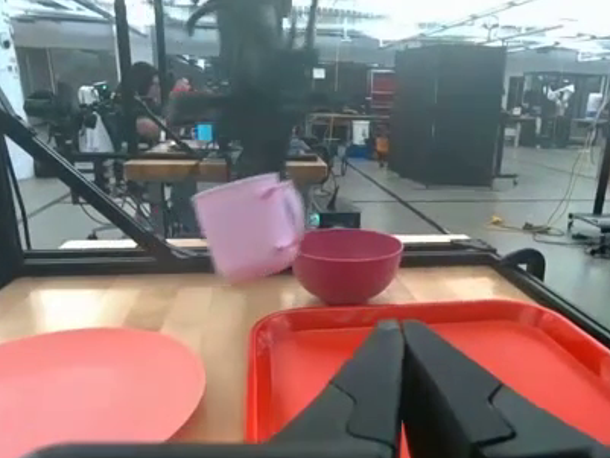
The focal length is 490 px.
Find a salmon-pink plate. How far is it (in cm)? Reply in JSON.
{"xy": [90, 384], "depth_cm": 44.5}
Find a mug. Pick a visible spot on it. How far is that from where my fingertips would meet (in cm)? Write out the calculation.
Where the fingertips would meet: at (400, 349), depth: about 10.9 cm
Mug: at (250, 209), depth: about 46.4 cm
Ahead = object depth - fingertip depth = 46.4 - 10.9 = 35.5 cm
Right of the fingertips: about -10.8 cm
Down from the fingertips: about -7.3 cm
Total distance = sqrt(ahead^2 + right^2 + down^2) = sqrt(35.5^2 + (-10.8)^2 + (-7.3)^2) = 37.8 cm
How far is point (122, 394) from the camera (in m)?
0.43
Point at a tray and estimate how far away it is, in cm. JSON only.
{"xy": [516, 337], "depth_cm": 56.5}
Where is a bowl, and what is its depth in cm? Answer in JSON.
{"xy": [355, 265], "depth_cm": 59.5}
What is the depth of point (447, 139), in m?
5.69
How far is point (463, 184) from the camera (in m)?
5.86
